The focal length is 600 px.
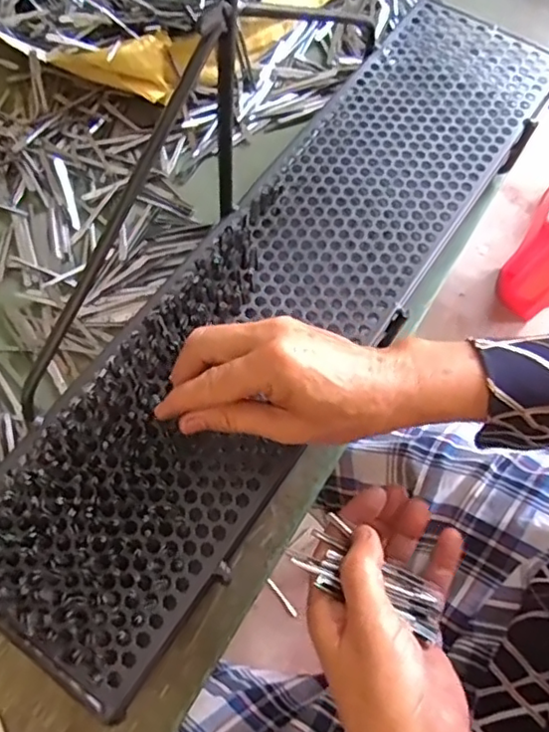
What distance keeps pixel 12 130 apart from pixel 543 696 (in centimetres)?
59.1

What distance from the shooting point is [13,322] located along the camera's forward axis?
1.543ft

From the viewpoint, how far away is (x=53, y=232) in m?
0.510

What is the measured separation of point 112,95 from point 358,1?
0.284 metres

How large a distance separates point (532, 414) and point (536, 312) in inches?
36.66

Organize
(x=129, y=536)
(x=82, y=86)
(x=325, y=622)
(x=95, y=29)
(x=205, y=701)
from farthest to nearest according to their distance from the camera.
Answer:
(x=82, y=86), (x=95, y=29), (x=205, y=701), (x=129, y=536), (x=325, y=622)

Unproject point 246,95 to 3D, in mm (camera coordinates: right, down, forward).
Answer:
(-28, -260, 574)

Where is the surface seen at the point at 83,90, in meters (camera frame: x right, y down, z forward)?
(-0.190, -0.274, 0.582)

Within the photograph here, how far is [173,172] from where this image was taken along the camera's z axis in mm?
544

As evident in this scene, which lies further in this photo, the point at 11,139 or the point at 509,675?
the point at 11,139

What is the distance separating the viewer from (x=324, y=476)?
0.434m

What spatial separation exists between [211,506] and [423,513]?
0.124 m

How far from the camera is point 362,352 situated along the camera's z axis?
0.328 metres

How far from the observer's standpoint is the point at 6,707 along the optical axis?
14.48 inches

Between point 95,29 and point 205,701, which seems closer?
point 205,701

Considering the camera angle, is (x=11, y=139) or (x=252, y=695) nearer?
(x=252, y=695)

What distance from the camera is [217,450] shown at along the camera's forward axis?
37.6 centimetres

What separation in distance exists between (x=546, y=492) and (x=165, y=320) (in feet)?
1.010

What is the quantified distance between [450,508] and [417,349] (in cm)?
19.0

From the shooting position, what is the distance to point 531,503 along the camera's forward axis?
0.461m

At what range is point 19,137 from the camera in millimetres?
529

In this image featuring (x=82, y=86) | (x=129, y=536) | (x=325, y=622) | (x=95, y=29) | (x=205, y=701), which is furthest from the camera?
(x=82, y=86)

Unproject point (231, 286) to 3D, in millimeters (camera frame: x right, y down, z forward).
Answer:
(-31, -56, 420)
